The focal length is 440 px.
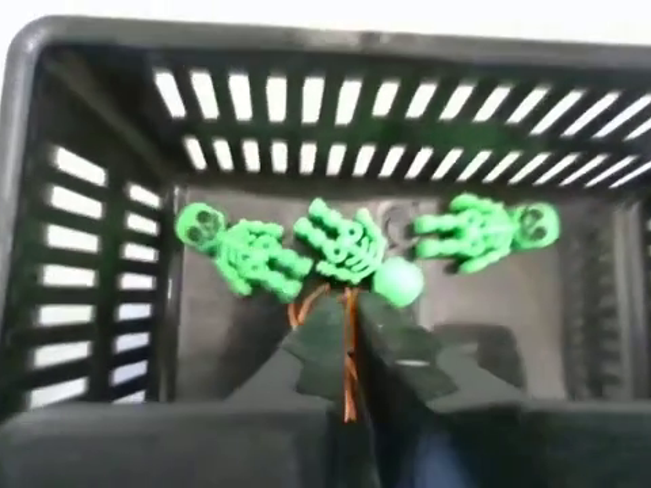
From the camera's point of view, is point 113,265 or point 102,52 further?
point 113,265

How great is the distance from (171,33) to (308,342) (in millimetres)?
55

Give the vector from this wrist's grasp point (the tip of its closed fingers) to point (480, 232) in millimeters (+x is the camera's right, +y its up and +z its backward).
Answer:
(33, 22, -2)

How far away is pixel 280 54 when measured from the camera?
71 millimetres

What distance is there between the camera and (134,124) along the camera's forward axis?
3.48 inches

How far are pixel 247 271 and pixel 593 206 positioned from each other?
3.77 inches

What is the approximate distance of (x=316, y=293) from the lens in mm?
110

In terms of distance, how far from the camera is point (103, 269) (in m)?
0.087

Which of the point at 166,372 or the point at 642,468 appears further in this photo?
the point at 166,372

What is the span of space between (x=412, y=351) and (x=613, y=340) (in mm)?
78

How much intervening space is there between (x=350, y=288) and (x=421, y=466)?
4.9 centimetres

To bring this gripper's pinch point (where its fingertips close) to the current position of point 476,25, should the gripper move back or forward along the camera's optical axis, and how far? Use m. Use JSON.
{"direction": "forward", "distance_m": 0.022}

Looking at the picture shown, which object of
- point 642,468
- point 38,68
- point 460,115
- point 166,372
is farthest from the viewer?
point 166,372

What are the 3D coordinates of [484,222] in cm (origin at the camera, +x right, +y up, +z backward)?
(3.9, 0.5, -11.2)

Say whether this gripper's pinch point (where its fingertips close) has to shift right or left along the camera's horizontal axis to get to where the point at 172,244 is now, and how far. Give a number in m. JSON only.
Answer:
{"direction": "left", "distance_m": 0.045}

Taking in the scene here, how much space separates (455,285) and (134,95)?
8.9 cm

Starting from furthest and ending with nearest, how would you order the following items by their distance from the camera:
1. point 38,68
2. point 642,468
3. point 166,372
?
point 166,372, point 38,68, point 642,468

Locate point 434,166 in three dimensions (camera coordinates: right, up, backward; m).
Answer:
(0.026, 0.019, -0.110)

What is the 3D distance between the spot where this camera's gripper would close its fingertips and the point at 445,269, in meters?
0.032

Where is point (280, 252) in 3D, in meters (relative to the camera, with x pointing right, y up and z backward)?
(-0.011, -0.002, -0.105)

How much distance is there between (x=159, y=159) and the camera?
0.341 feet

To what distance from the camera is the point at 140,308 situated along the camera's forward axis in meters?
0.102

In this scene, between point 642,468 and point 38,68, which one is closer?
point 642,468

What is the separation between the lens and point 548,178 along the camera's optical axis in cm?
11.5

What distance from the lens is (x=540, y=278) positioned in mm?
122

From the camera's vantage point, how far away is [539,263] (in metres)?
0.122

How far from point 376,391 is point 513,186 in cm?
6.8
